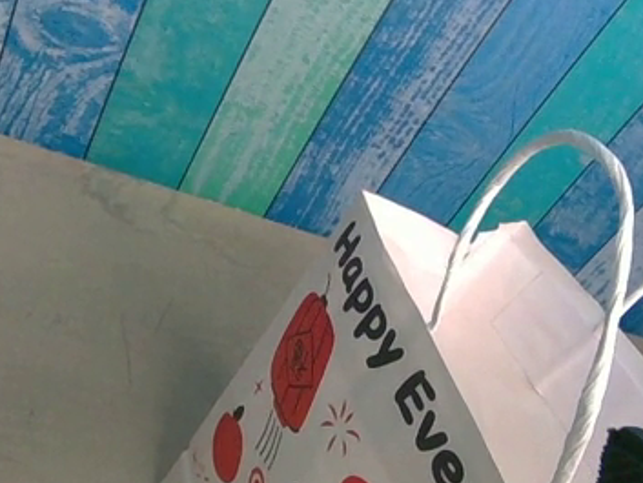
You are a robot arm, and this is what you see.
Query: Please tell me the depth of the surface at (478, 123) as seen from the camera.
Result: 70 cm
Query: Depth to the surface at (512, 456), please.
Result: 35 cm
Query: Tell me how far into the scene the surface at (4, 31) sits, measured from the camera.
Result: 57 cm
